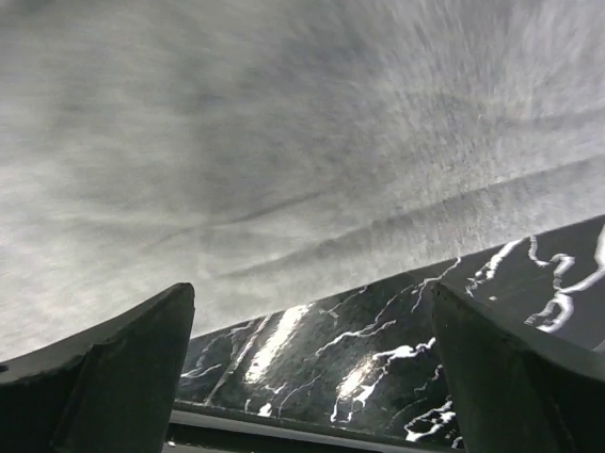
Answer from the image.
The distance from the camera to the surface at 191,232 comes out to 155 millimeters.
The surface at 165,381 appears at a camera distance of 123 millimeters.
The surface at 462,97 is at a depth of 127 millimeters.
The camera sees the surface at 432,59 at a depth of 120 millimeters.
The distance of the surface at 432,59 from the surface at 462,97 is about 16 millimeters.
The surface at 86,160 lies at roughly 136 millimeters from the camera.
The surface at 380,113 sits 129 millimeters from the camera.
Along the camera's viewing axis, the surface at 184,79 is 122 millimeters out.
